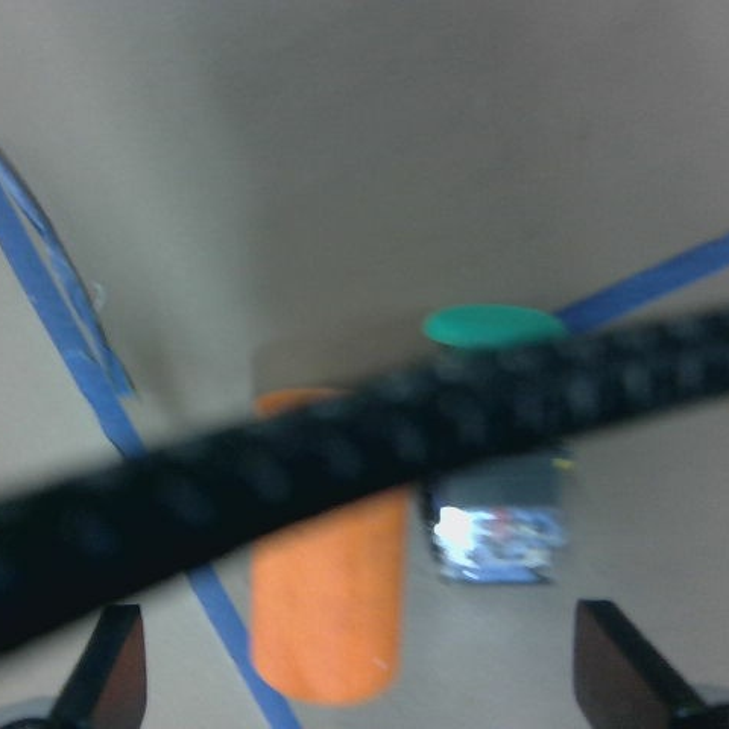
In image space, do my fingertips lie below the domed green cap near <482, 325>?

yes

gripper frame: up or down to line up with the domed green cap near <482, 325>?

up

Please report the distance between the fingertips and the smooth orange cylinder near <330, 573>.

roughly 3.8cm

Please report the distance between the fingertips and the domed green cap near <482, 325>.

roughly 9.0cm

